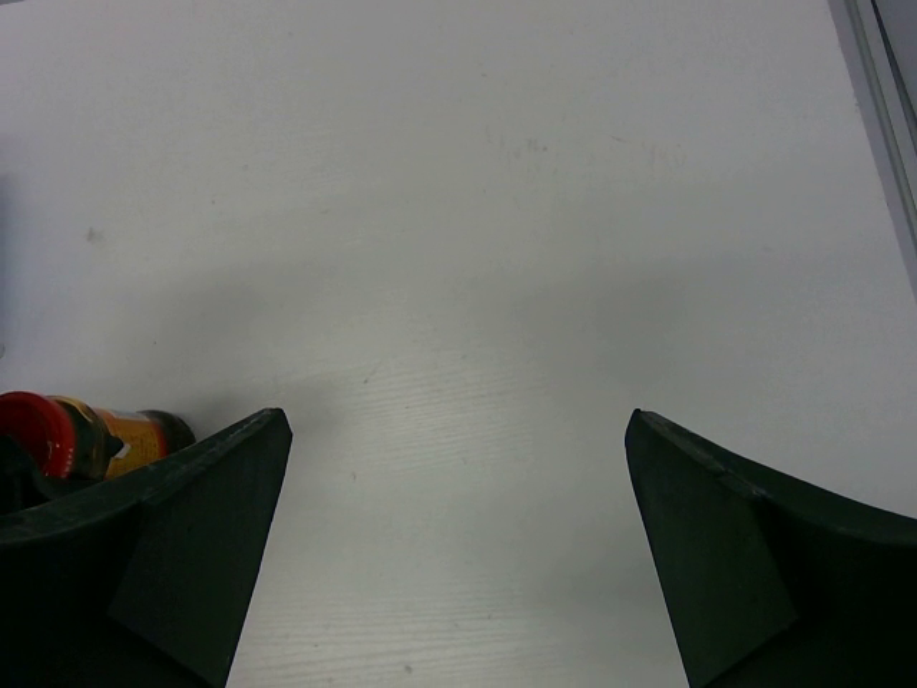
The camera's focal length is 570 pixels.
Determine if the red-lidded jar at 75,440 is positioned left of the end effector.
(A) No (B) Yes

(B) Yes

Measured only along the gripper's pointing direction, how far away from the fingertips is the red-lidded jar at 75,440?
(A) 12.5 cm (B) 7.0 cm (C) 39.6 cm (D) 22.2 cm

(B) 7.0 cm

